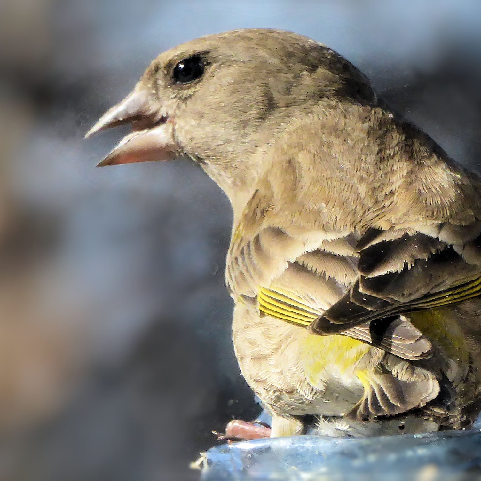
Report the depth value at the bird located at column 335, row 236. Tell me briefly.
Looks like 0.185m.
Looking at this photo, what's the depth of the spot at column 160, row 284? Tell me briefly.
About 0.230m.
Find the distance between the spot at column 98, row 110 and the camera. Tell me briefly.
The spot at column 98, row 110 sits about 0.236m away.
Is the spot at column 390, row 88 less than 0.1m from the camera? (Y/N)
N.
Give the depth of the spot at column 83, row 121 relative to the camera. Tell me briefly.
Around 0.238m.
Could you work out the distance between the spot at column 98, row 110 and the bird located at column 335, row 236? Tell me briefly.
About 0.079m.
